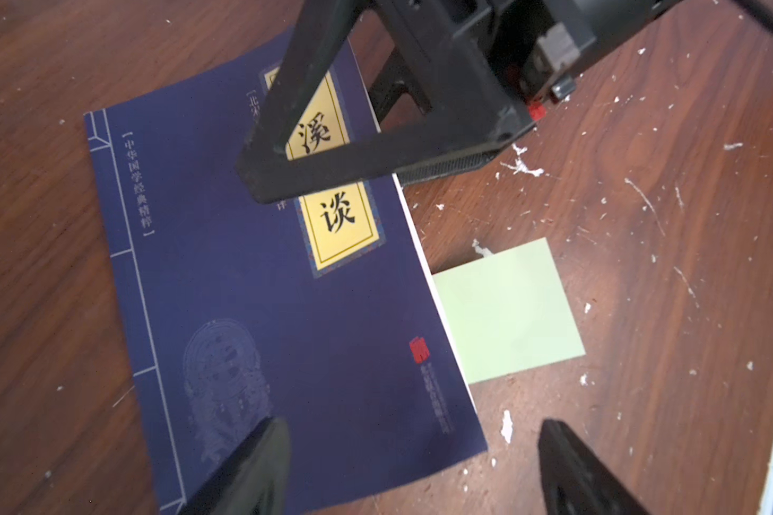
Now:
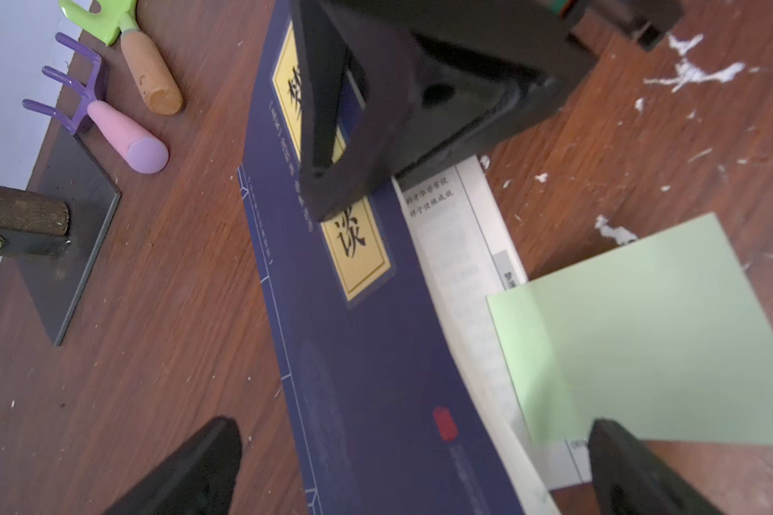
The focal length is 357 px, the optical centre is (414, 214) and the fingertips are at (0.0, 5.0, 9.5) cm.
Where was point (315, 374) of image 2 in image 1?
[223, 354]
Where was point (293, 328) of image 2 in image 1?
[178, 308]
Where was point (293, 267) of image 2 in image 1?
[201, 240]
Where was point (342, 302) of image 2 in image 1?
[307, 270]
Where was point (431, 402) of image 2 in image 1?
[407, 337]
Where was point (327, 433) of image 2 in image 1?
[231, 415]
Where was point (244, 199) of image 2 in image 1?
[94, 153]
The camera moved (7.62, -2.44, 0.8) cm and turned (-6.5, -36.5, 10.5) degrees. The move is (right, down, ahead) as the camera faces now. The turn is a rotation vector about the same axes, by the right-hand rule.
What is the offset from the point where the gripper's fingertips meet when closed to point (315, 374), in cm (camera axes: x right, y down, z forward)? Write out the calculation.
Same point in image 1: (223, 354)
Lens distortion: small
Corrected for the turn = (223, 354) rotated by (6.5, 36.5, -10.5) degrees = (489, 306)
Shift in x = 489 - 315 = 174 px
Pixels from centre = 489 - 414 = 75 px
Depth = (focal length * move right - pixels from centre * move ahead) / shift = (357 * 7.62 - 75 * 0.8) / 174 = (2720.34 - 60) / 174 = 2660.34 / 174 = 15.3 cm
Right of the camera ~ -4.2 cm
Down from the camera ~ 6.4 cm
From the fingertips = (right, down, depth) - fingertips = (-4.2, 6.4, 15.3) - (0.0, 5.0, 9.5) = (-4.2, 1.4, 5.8) cm
Would the fingertips close on that exact spot? no
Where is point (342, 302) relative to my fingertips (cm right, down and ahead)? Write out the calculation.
Same point in image 1: (307, 270)
Lens distortion: small
Corrected for the turn = (307, 270) rotated by (6.5, 36.5, -10.5) degrees = (550, 226)
Shift in x = 550 - 342 = 208 px
Pixels from centre = 550 - 414 = 136 px
Depth = (focal length * move right - pixels from centre * move ahead) / shift = (357 * 7.62 - 136 * 0.8) / 208 = (2720.34 - 108.8) / 208 = 2611.54 / 208 = 12.6 cm
Right of the camera ~ -2.5 cm
Down from the camera ~ 2.9 cm
From the fingertips = (right, down, depth) - fingertips = (-2.5, 2.9, 12.6) - (0.0, 5.0, 9.5) = (-2.5, -2.1, 3.1) cm
Would the fingertips close on that exact spot? no
